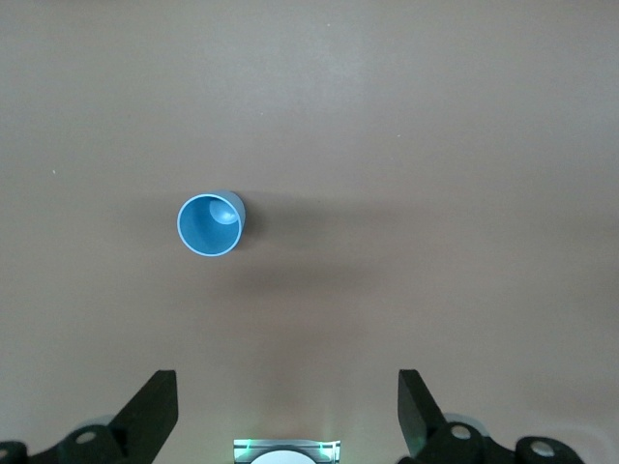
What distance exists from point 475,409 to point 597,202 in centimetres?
41.3

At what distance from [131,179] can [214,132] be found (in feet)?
0.460

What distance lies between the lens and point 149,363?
634mm

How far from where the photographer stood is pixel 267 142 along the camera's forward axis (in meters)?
0.527

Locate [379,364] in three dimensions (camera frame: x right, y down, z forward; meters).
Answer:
(0.116, 0.223, 0.648)

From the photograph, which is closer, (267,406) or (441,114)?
(441,114)

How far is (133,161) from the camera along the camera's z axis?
529mm

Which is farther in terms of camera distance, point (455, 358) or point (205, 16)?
point (455, 358)

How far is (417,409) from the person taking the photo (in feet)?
0.395

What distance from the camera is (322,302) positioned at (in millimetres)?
608

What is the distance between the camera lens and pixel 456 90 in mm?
511

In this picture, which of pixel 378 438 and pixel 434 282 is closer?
pixel 434 282

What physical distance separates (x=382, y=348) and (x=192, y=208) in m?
0.387

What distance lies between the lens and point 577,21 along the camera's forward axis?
0.488m

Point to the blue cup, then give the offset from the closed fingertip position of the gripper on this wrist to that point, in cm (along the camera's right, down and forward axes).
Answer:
(210, 224), offset (-13.7, -7.9, 37.5)

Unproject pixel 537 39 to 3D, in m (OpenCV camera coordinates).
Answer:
(0.298, -0.262, 0.493)

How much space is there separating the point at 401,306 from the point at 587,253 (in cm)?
30.7

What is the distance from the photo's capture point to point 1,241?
560 mm
